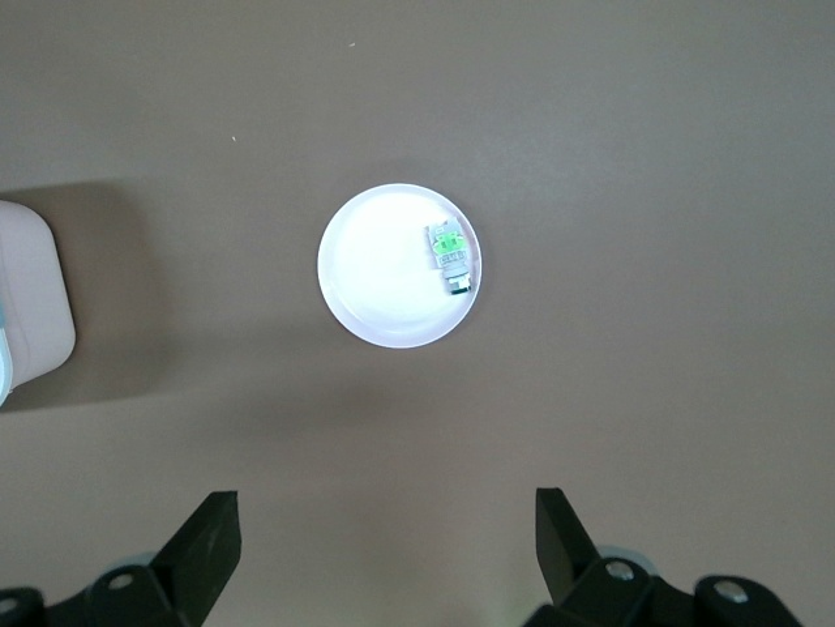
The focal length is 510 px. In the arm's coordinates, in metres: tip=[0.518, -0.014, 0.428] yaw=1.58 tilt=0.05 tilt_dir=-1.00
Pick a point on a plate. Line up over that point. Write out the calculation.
Plate: at (372, 281)
Where the gripper would land: (421, 315)
Gap right in the picture ≈ -0.056 m
Gap up in the picture ≈ 0.040 m
Picture right, in the arm's axes = (cos(yaw), sin(yaw)) = (cos(1.58), sin(1.58)) = (-0.009, 1.000)
Picture up, in the arm's axes = (-sin(yaw), cos(yaw)) = (-1.000, -0.009)
Move = gap right * picture right + gap up * picture up = -0.056 * (-0.009, 1.000) + 0.040 * (-1.000, -0.009) = (-0.039, -0.056) m
New position = tip + move = (0.518, -0.014) + (-0.039, -0.056) = (0.479, -0.070) m
Distance to move = sqrt((-0.039)^2 + (-0.056)^2) = 0.068 m
Lined up to begin with (within 0.02 m)? 0.068 >= 0.02, so no
